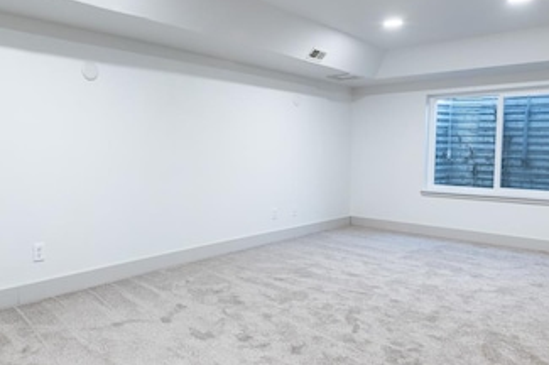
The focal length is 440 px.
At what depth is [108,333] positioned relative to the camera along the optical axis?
8.88ft

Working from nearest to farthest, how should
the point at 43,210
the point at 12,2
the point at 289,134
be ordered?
the point at 12,2, the point at 43,210, the point at 289,134

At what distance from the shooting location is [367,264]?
4.83 metres

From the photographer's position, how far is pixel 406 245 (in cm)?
585

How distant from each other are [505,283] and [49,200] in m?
4.02

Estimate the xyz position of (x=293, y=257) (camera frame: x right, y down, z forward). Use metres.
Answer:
(0.15, 0.82, 4.99)

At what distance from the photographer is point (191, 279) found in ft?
13.0

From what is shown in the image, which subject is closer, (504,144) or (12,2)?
(12,2)

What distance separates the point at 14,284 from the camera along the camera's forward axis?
3046 millimetres

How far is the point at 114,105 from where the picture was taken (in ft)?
12.2

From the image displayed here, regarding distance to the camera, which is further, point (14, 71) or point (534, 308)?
point (534, 308)

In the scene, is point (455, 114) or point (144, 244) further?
point (455, 114)

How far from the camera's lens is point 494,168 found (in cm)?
635

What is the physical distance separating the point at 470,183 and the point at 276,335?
15.0ft

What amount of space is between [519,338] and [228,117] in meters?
3.25

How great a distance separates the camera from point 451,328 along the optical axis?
3194 millimetres

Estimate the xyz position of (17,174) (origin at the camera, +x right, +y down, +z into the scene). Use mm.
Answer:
(-1932, -56, 3049)

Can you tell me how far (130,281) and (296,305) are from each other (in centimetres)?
147

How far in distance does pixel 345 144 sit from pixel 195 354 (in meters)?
5.06

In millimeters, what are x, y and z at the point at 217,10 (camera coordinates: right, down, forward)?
(-517, -1463, 3724)

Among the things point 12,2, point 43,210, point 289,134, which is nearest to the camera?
point 12,2

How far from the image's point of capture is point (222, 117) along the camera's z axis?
4868 mm

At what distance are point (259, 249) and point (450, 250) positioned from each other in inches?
88.0
